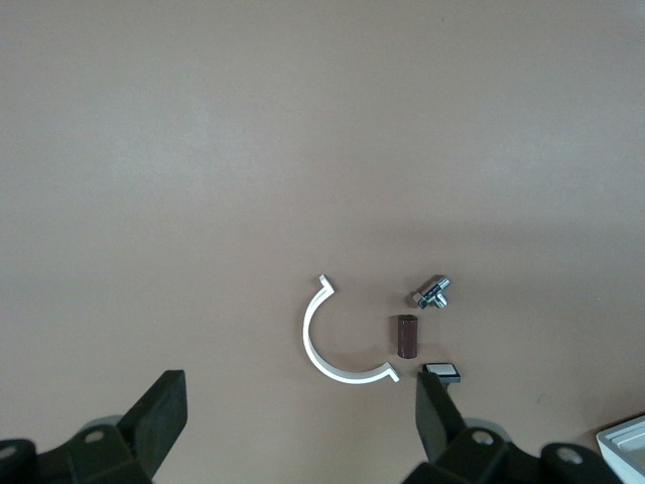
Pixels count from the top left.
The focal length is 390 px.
From the lens, the spot at (x=552, y=324) is about 61.6 cm away.
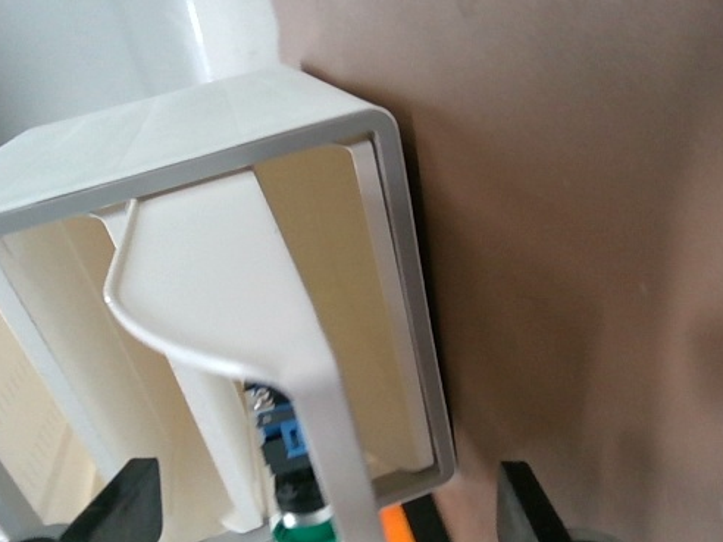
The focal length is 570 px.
From the lens, the spot at (x=645, y=63) is about 13.0 cm away.
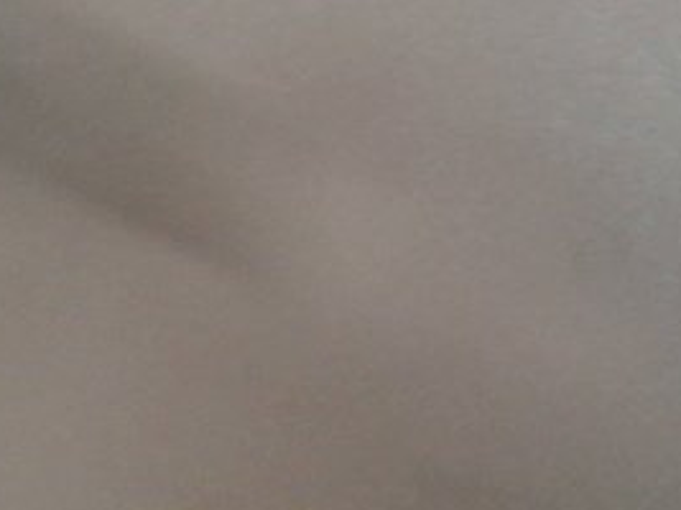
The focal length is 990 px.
From the lens, the spot at (x=57, y=233) is about 26.3 cm away.
